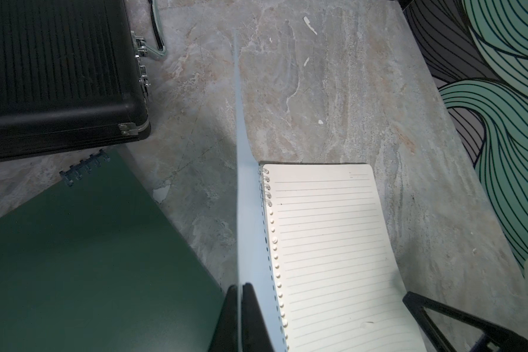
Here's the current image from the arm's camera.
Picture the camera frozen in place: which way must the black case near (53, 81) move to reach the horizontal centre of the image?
Right.
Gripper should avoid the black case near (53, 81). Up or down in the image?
Down.
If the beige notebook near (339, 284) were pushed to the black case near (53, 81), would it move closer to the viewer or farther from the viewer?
Closer.
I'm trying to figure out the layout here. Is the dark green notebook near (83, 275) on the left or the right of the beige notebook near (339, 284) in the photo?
Left.
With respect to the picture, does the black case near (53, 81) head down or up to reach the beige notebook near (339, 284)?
Down.
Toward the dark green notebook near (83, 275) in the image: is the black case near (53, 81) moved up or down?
Down.
